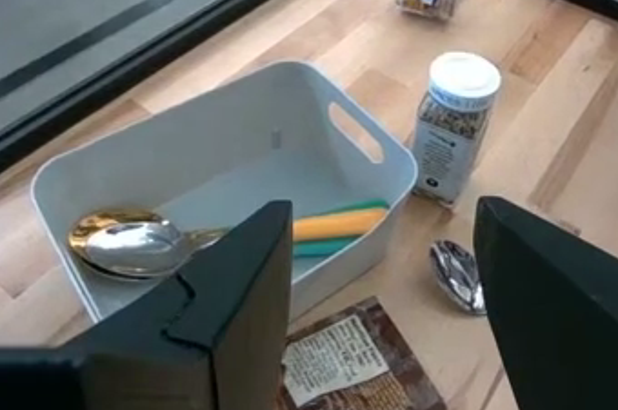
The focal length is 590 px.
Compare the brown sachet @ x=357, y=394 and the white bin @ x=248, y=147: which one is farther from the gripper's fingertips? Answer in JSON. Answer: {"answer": "white bin"}
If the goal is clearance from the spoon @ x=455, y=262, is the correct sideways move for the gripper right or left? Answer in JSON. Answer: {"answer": "left"}
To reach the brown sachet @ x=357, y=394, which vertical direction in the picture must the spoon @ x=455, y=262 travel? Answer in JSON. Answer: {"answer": "down"}
